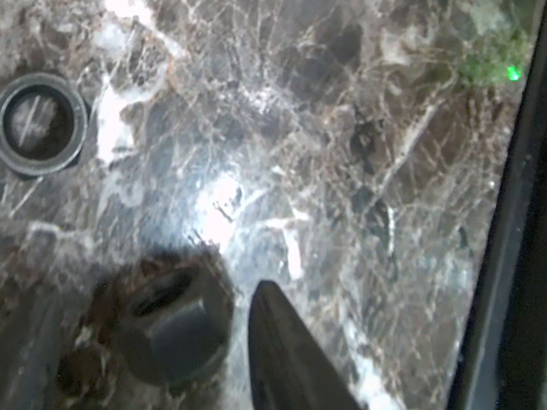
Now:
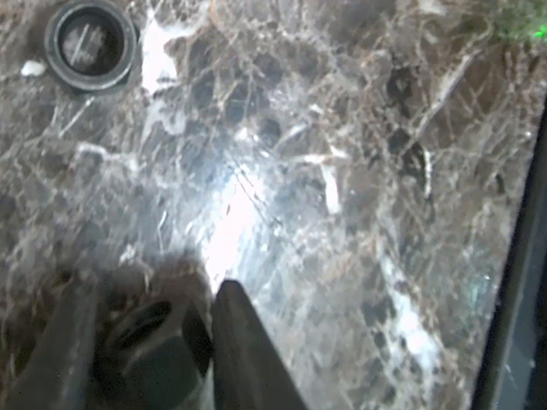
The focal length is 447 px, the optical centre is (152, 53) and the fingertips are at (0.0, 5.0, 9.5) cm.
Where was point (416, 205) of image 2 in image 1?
[379, 264]
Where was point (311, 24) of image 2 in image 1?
[273, 81]
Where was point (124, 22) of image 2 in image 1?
[74, 99]
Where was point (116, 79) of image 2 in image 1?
[66, 162]
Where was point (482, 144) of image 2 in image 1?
[445, 197]
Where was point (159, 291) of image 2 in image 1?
[116, 373]
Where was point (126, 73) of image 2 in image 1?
[77, 153]
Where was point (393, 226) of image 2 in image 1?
[356, 287]
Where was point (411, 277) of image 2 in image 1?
[374, 339]
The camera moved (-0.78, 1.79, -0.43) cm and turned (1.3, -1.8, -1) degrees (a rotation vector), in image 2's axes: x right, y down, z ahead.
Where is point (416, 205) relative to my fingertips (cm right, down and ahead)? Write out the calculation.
Same point in image 1: (379, 264)
Lens distortion: small
Corrected for the turn = (379, 264) rotated by (-1.3, 1.8, 1) degrees = (396, 284)
Disparity in y = 284 − 205 = 79 px
Pixels from centre = 284 − 53 = 231 px
Depth = (focal length × move down − pixels from centre × move ahead) / disparity = (447 × 1.79 − 231 × (-0.43)) / 79 = (800.13 − (-99.33)) / 79 = 899.46 / 79 = 11.4 cm
Right of the camera ≈ 6.8 cm
Down from the camera ≈ 3.7 cm
From the fingertips = (right, down, depth) − fingertips = (6.8, 3.7, 11.4) − (0.0, 5.0, 9.5) = (6.8, -1.3, 1.9) cm
Between the fingers? no
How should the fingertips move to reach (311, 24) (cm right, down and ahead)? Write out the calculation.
Same point in image 1: (273, 81)
Lens distortion: small
Corrected for the turn = (273, 81) rotated by (-1.3, 1.8, 1) degrees = (288, 94)
Disparity in y = 94 − 24 = 70 px
Pixels from centre = 94 − 53 = 41 px
Depth = (focal length × move down − pixels from centre × move ahead) / disparity = (447 × 1.79 − 41 × (-0.43)) / 70 = (800.13 − (-17.63)) / 70 = 817.76 / 70 = 11.7 cm
Right of the camera = (x − centre x) × depth / focal length = (311 − 152) × 11.7 / 447 = 4.2 cm
Down from the camera = (y − centre y) × depth / focal length = (24 − 53) × 11.7 / 447 = -0.8 cm
From the fingertips = (right, down, depth) − fingertips = (4.2, -0.8, 11.7) − (0.0, 5.0, 9.5) = (4.2, -5.8, 2.2) cm
Between the fingers? no
